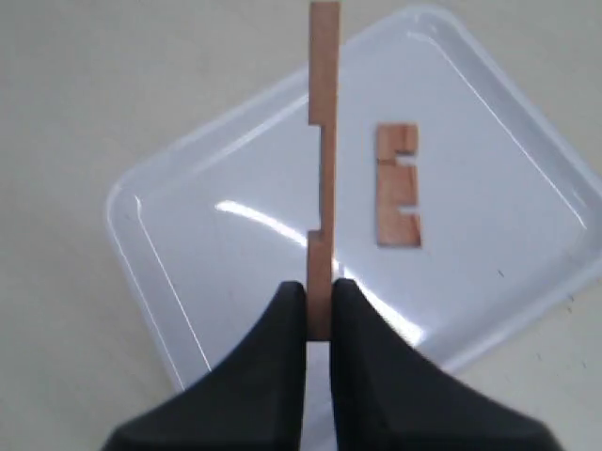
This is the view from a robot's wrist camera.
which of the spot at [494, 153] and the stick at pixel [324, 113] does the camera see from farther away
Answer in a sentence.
The spot at [494, 153] is further away.
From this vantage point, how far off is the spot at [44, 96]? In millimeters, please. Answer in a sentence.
It's roughly 328 mm from the lens.
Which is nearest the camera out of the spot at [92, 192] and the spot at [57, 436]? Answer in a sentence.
The closer one is the spot at [57, 436].
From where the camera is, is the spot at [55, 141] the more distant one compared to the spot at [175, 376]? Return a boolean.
True
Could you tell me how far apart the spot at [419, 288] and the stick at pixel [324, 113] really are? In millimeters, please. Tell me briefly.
Roughly 179 mm in a straight line.
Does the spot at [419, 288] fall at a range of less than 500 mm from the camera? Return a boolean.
True
